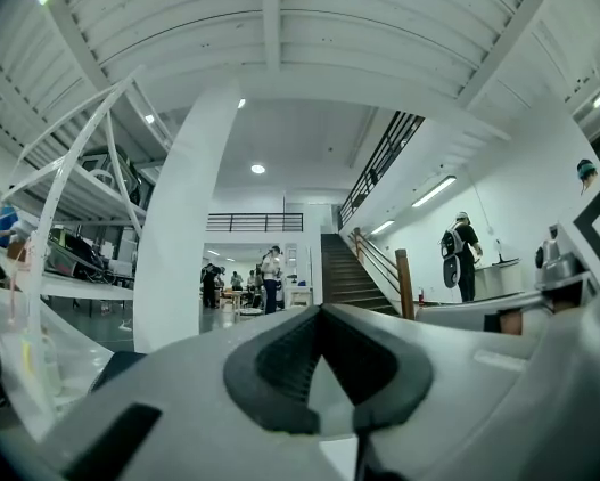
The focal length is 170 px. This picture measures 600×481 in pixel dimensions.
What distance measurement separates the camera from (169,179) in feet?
2.472

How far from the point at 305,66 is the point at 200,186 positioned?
1.373m

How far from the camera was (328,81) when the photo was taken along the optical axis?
1.118 metres

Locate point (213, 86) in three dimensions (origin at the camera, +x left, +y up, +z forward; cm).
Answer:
(70.5, 117.7, 96.9)

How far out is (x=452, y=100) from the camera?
1143 mm

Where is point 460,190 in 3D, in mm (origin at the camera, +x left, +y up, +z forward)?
(-3025, 885, 2382)

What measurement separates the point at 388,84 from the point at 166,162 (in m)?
1.924

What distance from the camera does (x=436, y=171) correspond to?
241.3 centimetres

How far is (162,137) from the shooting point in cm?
76.5

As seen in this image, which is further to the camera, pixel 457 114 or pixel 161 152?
pixel 457 114

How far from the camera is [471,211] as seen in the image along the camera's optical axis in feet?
7.206

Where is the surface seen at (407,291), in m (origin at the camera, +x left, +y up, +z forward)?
(-1.677, -0.837, 2.403)

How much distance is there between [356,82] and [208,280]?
5.323m

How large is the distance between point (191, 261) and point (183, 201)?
30.6 centimetres

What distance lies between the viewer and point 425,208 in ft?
10.842

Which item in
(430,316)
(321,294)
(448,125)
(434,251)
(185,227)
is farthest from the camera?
(434,251)

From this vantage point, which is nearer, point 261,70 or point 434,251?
point 261,70

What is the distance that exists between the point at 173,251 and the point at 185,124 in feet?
2.599

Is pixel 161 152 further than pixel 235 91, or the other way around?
pixel 235 91

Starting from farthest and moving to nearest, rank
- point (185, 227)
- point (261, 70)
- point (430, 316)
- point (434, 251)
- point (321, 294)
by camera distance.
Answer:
point (434, 251) → point (321, 294) → point (261, 70) → point (185, 227) → point (430, 316)

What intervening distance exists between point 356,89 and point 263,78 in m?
0.827

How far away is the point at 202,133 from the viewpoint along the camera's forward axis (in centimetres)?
84.4

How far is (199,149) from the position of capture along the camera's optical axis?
83.2 centimetres
